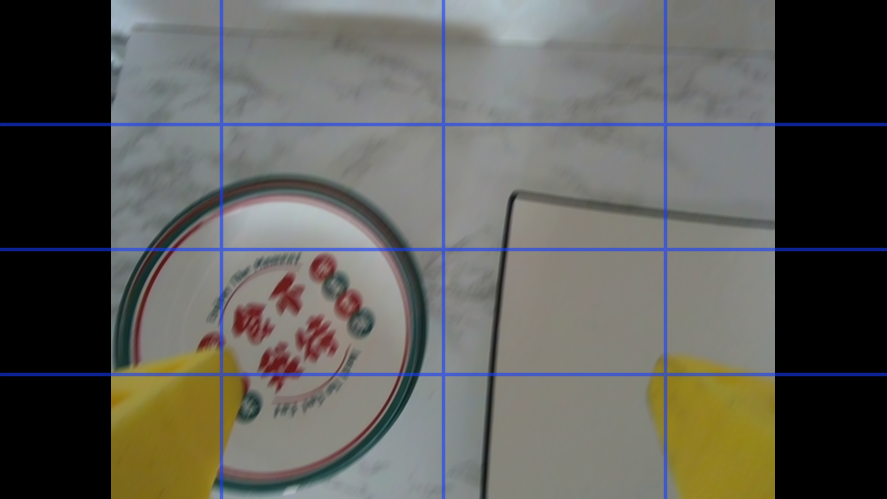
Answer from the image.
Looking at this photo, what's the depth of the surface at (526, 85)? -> 33.1 cm
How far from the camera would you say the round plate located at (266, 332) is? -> 25.8 cm
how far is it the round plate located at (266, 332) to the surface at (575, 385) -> 21.0 cm
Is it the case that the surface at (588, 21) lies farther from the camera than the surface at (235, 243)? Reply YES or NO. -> YES
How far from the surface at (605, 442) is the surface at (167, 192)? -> 36.9 cm
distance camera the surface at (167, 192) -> 30.9 cm
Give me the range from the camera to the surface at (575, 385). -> 28.2 cm
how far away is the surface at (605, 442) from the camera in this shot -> 27.5 cm
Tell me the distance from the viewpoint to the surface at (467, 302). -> 29.4 cm
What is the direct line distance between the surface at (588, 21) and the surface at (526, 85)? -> 6.5 cm
